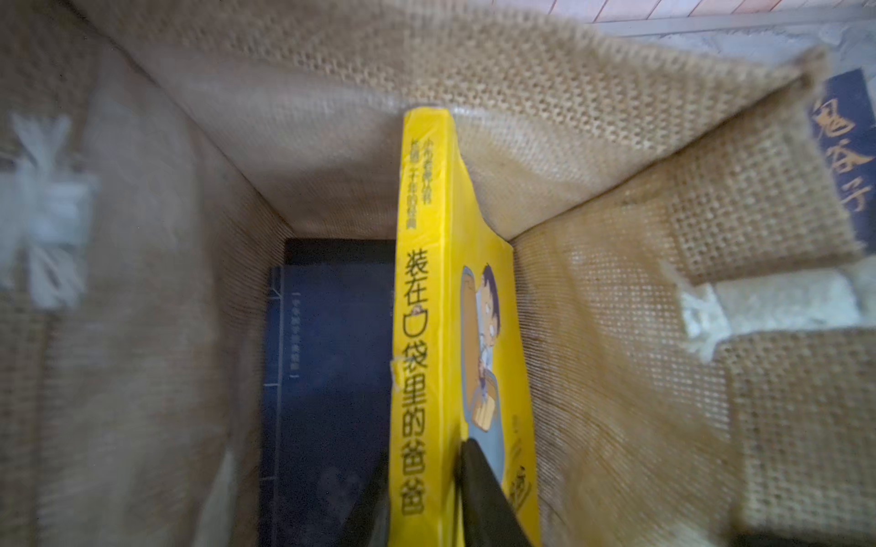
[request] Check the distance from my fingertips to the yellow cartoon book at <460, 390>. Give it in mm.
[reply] 28 millimetres
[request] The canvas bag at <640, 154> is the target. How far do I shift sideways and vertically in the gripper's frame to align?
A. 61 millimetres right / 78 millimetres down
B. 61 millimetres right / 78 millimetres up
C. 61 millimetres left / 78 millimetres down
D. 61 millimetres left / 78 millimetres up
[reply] B. 61 millimetres right / 78 millimetres up
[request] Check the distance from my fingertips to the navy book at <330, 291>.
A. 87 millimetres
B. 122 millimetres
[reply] B. 122 millimetres
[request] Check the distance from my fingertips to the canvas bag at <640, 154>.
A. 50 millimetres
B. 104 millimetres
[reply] B. 104 millimetres
